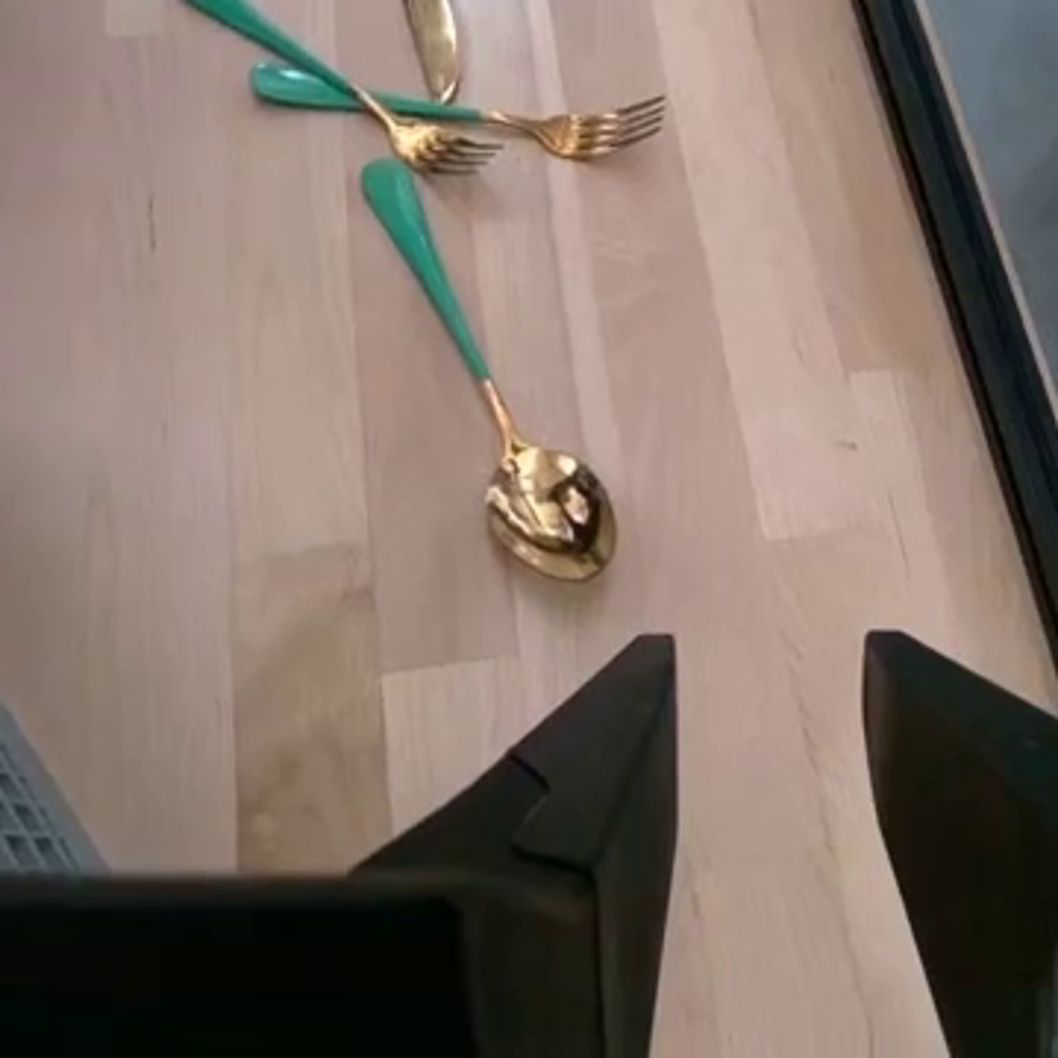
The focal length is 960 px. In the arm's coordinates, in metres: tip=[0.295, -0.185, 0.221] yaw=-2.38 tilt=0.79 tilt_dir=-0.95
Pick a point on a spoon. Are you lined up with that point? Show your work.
Spoon: pixel (545, 515)
Going straight down, the gripper lands at: (609, 860)
Error right in the picture ≈ -0.028 m
Error up in the picture ≈ 0.111 m
Picture right, in the arm's axes = (cos(yaw), sin(yaw)) = (cos(-2.38), sin(-2.38)) = (-0.724, -0.690)
Picture up, in the arm's axes = (-sin(yaw), cos(yaw)) = (0.690, -0.724)
Move = error right × picture right + error up × picture up = -0.028 × (-0.724, -0.690) + 0.111 × (0.690, -0.724) = (0.097, -0.061) m
New position = tip + move = (0.295, -0.185) + (0.097, -0.061) = (0.392, -0.246) m
Length of the move = √(0.097² + (-0.061)²) = 0.115 m
Lined up (within 0.02 m)? 0.115 ≥ 0.02, so no
